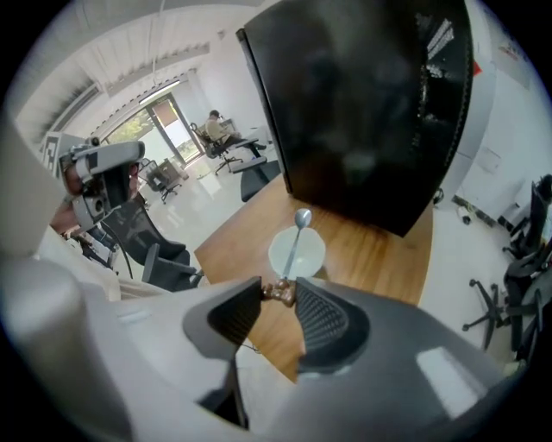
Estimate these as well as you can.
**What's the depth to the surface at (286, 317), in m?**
Around 0.225 m.

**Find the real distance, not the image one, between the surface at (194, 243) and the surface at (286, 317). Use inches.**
approx 72.4 in

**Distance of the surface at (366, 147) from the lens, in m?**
0.175 m, roughly.

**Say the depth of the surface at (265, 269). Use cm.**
The surface at (265, 269) sits about 30.9 cm away.

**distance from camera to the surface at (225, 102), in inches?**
104.4 in from the camera.

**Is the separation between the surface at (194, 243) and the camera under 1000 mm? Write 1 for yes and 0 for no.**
0

